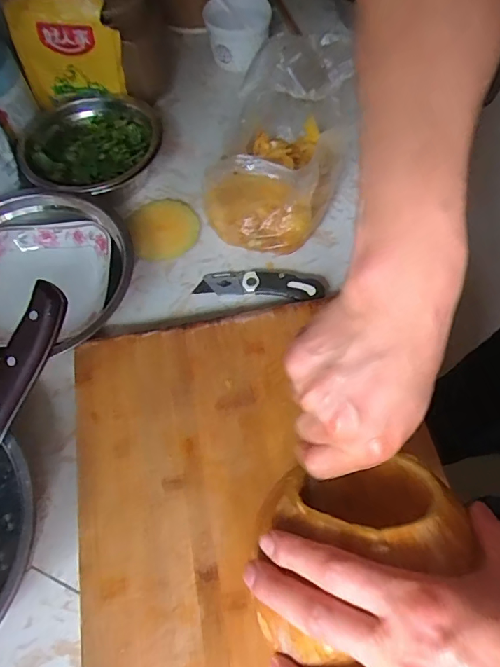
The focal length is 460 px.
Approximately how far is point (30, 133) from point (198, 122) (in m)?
0.214

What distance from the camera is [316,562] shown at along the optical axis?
9.02 inches

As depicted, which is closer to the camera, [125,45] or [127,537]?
[127,537]

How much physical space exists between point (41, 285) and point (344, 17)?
0.707 metres

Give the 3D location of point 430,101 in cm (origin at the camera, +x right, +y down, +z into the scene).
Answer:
(8.8, -11.3, 22.2)

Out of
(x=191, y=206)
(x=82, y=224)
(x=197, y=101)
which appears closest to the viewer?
(x=82, y=224)

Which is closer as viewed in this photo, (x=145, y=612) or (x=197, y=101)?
(x=145, y=612)

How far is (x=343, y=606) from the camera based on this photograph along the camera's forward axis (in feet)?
0.725

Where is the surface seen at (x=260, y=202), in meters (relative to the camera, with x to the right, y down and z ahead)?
(0.011, -0.138, 0.480)

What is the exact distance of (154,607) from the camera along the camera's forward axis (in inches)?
14.02

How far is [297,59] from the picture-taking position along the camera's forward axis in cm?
49.8

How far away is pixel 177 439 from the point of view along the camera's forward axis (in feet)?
1.371

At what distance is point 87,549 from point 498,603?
11.87 inches

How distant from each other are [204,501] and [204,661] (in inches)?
4.47

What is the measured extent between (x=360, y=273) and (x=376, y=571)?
0.149 m

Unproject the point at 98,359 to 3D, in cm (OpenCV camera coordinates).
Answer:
(-14.9, 2.5, 44.9)

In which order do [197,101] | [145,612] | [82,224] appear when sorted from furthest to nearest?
[197,101] → [82,224] → [145,612]

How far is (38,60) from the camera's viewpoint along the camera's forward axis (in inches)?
21.06

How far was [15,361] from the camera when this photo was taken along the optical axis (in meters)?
0.344

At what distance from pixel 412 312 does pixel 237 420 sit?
22.6cm

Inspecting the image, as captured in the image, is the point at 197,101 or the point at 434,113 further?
the point at 197,101

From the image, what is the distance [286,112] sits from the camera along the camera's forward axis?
58.4 cm

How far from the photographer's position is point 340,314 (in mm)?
255
